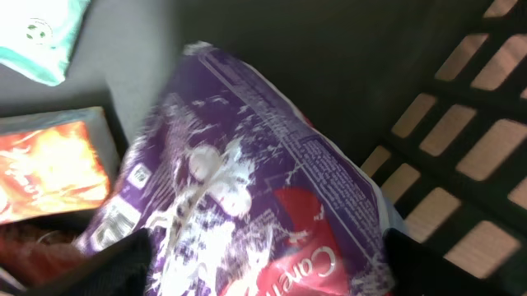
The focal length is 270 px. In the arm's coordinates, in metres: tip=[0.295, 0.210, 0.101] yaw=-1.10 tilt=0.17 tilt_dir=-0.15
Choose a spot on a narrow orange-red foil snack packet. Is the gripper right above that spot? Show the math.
Narrow orange-red foil snack packet: at (53, 178)
Where the gripper would land: (262, 242)
Error right in the image ≈ -0.103 m
Error up in the image ≈ 0.005 m
Image right, in the arm's axes = (cos(yaw), sin(yaw)) = (cos(-1.10), sin(-1.10)) = (0.454, -0.891)
Image up, in the arm's axes = (-sin(yaw), cos(yaw)) = (0.891, 0.454)
Move = error right · image right + error up · image up = -0.103 · (0.454, -0.891) + 0.005 · (0.891, 0.454) = (-0.042, 0.094) m
New position = tip + move = (0.295, 0.210) + (-0.042, 0.094) = (0.253, 0.304) m
Distance to move = √((-0.042)² + 0.094²) = 0.103 m
Lined up (within 0.02 m)? 0.103 ≥ 0.02, so no
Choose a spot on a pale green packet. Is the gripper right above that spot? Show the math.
Pale green packet: at (41, 23)
Where the gripper would land: (262, 242)
Error right in the image ≈ -0.093 m
Error up in the image ≈ 0.078 m
Image right, in the arm's axes = (cos(yaw), sin(yaw)) = (cos(-1.10), sin(-1.10)) = (0.454, -0.891)
Image up, in the arm's axes = (-sin(yaw), cos(yaw)) = (0.891, 0.454)
Move = error right · image right + error up · image up = -0.093 · (0.454, -0.891) + 0.078 · (0.891, 0.454) = (0.027, 0.118) m
New position = tip + move = (0.295, 0.210) + (0.027, 0.118) = (0.322, 0.328) m
Distance to move = √(0.027² + 0.118²) = 0.121 m
Lined up (within 0.02 m)? 0.121 ≥ 0.02, so no
